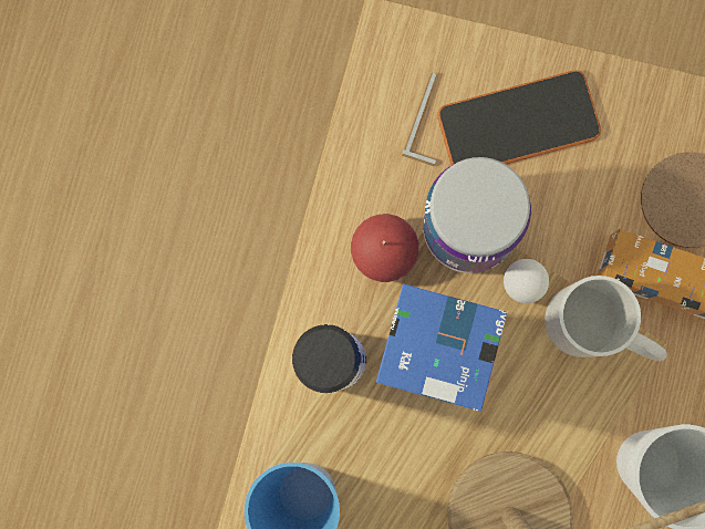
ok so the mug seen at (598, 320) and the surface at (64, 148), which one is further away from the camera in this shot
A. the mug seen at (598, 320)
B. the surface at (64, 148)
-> B
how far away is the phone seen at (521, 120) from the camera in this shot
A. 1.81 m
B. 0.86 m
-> B
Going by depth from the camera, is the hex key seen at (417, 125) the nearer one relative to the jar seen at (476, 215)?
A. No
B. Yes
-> A
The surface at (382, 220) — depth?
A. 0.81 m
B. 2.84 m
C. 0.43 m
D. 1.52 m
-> A
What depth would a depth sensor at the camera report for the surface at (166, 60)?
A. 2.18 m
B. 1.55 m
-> B
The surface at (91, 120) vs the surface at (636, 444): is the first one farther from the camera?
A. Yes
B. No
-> A
